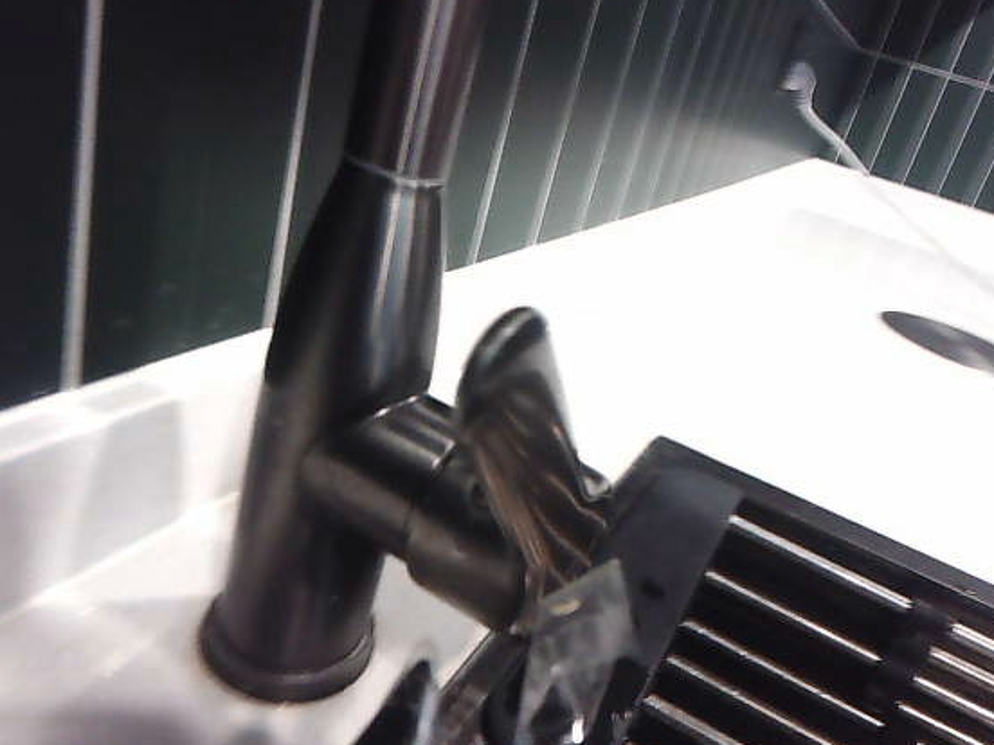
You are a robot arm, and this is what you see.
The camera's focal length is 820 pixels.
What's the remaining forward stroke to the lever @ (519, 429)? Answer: 3.8 centimeters
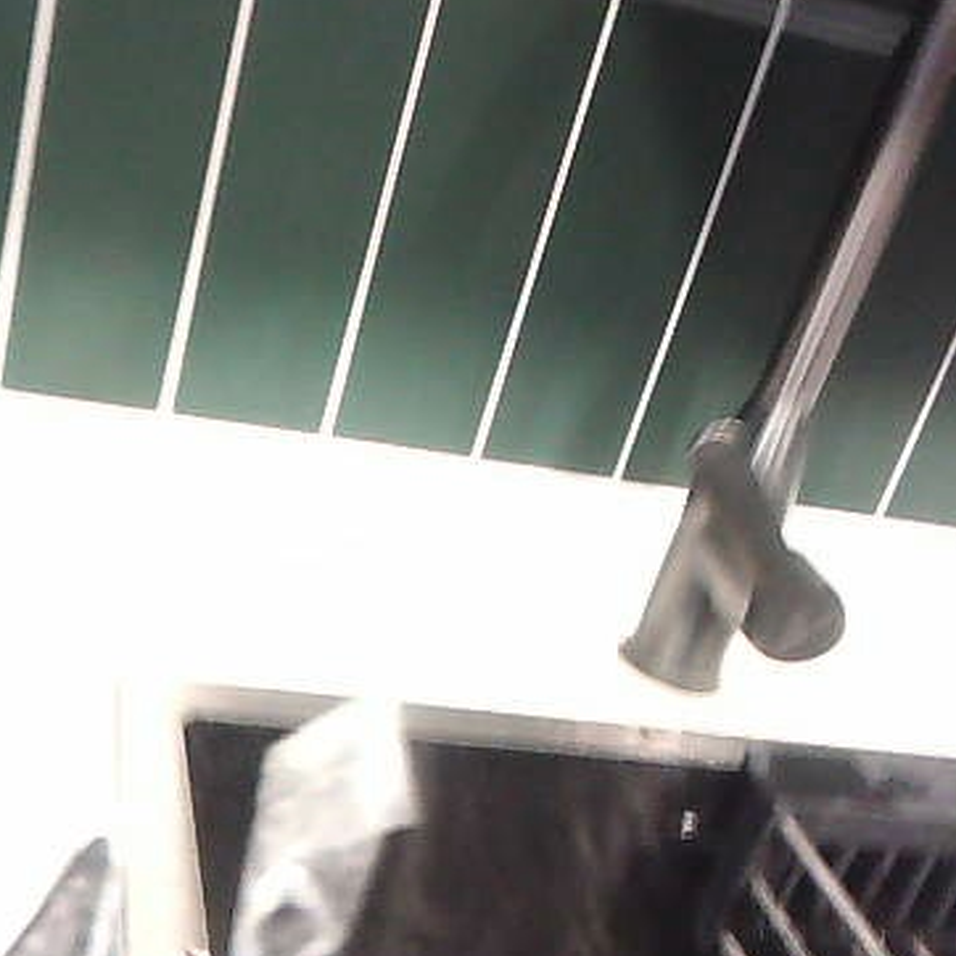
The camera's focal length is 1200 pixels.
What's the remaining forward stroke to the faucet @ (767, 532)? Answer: 30.7 centimeters
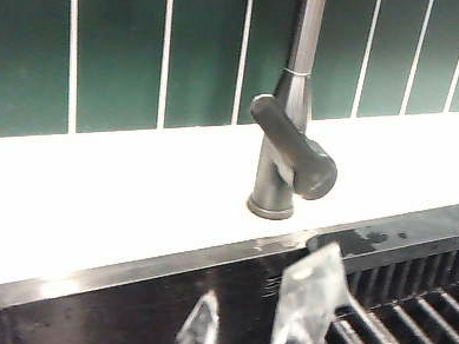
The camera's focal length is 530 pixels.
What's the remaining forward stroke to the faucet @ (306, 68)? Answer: 36.0 centimeters
